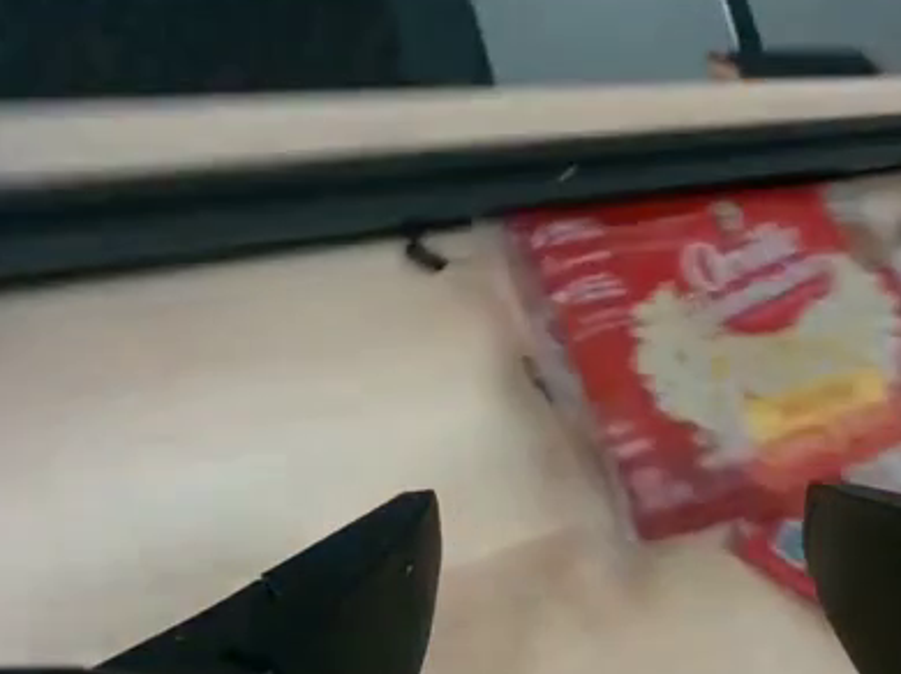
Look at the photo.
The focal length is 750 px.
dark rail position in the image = (497, 165)
